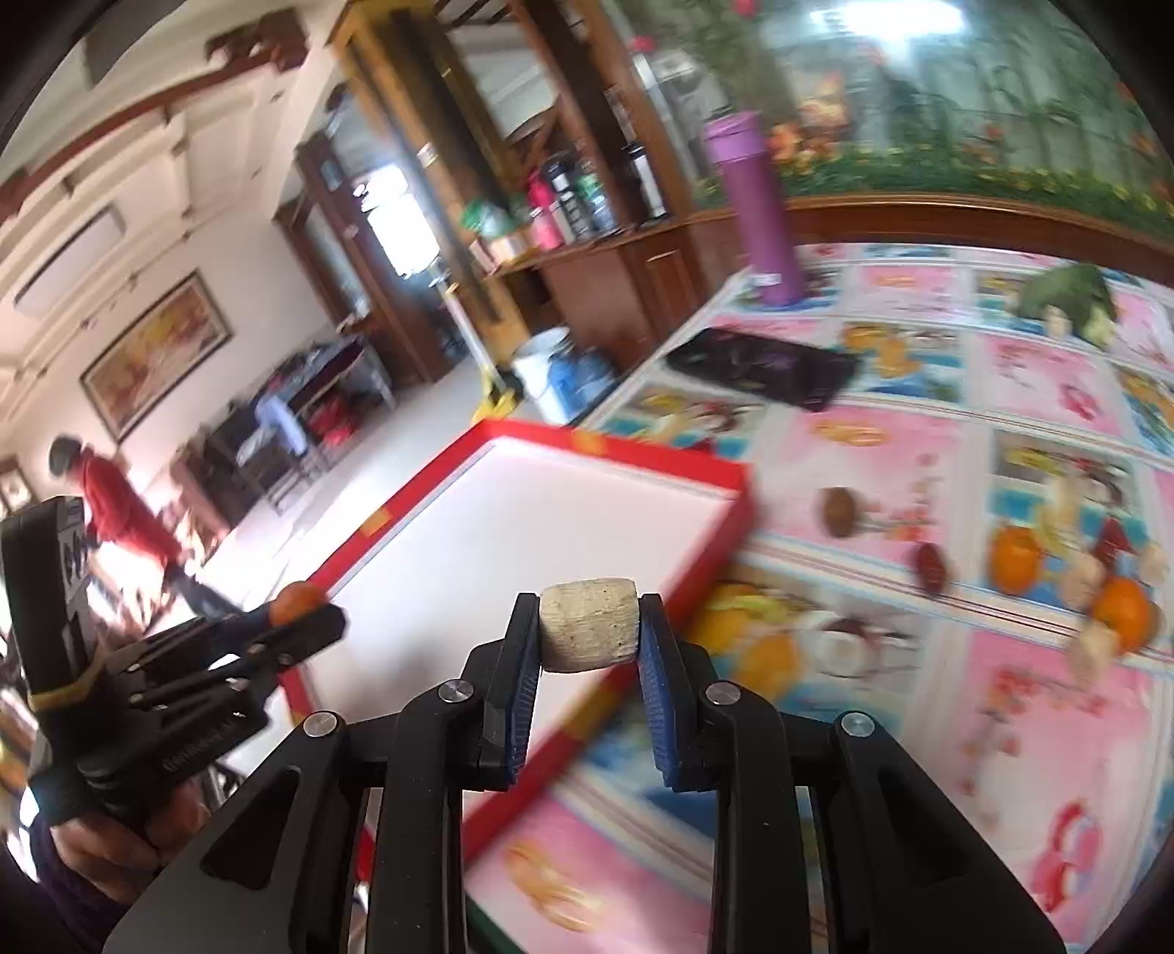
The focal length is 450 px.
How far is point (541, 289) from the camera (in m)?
2.081
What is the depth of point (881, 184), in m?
0.809
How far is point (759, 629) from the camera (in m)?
0.190
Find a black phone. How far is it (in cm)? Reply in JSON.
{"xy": [789, 372], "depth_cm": 31.5}
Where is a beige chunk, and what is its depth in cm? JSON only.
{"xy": [588, 617], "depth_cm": 11.1}
